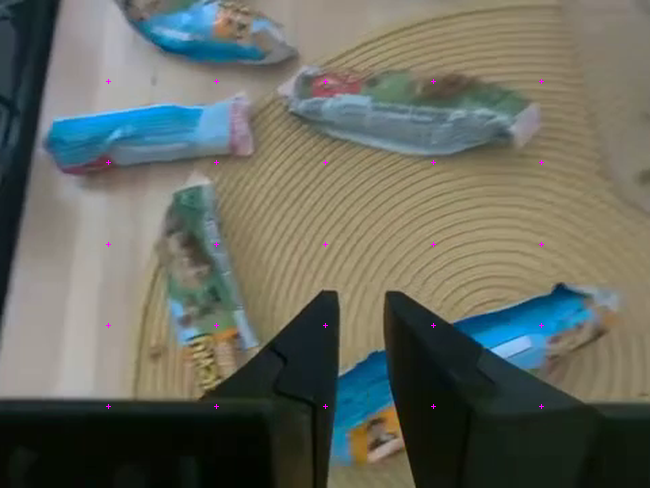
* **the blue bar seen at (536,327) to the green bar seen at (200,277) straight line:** 6 inches
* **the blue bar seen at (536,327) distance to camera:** 6 inches
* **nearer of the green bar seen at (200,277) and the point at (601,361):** the point at (601,361)
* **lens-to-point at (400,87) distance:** 8 inches
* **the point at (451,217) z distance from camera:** 8 inches
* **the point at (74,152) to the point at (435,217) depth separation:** 2 inches
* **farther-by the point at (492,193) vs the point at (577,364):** 1 inch
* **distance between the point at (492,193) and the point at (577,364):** 3 inches
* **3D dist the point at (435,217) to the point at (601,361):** 3 inches
